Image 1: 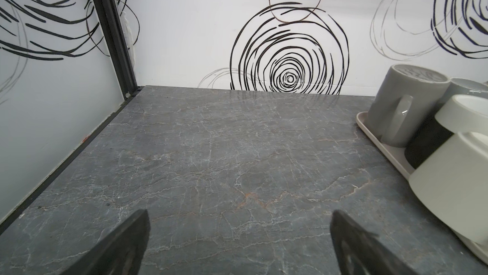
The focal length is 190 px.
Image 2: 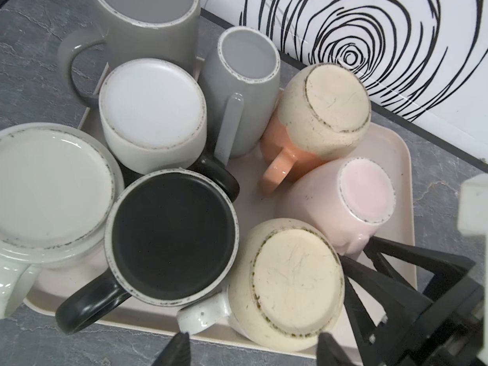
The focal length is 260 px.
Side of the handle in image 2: left.
